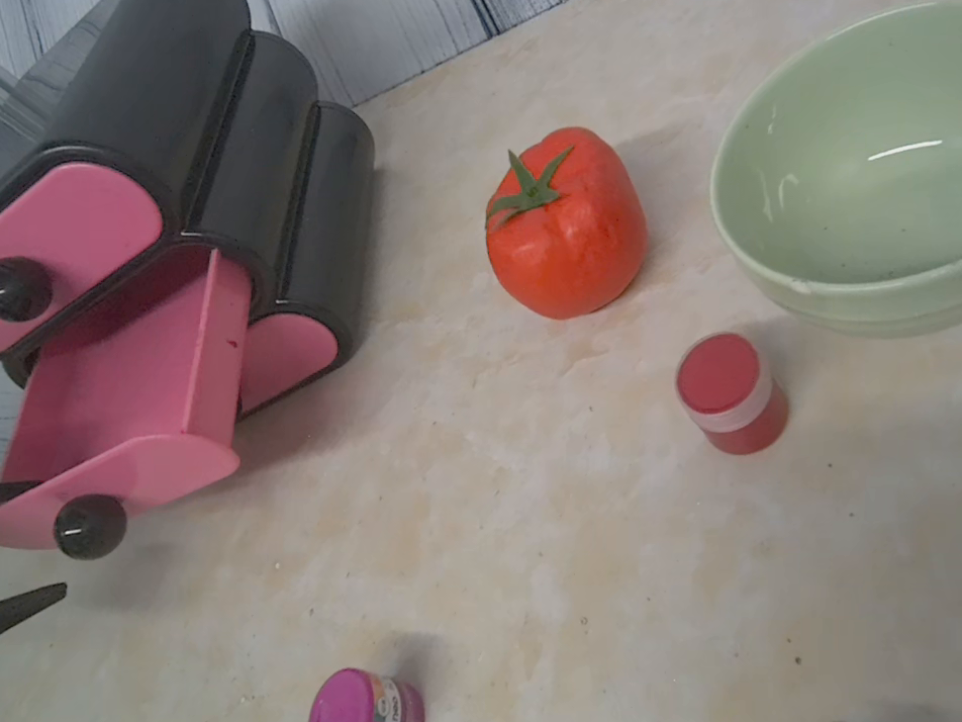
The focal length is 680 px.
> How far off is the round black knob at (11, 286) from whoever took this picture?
About 33.2 centimetres from the camera.
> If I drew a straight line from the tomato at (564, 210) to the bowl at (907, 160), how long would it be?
Best guess: 13.3 centimetres.
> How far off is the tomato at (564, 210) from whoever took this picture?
Close to 28.6 centimetres.
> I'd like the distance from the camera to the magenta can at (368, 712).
I'd say 25.2 centimetres.
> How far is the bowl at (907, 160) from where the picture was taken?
Looks like 25.5 centimetres.
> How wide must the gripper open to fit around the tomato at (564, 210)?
That'd be about 6.9 centimetres.
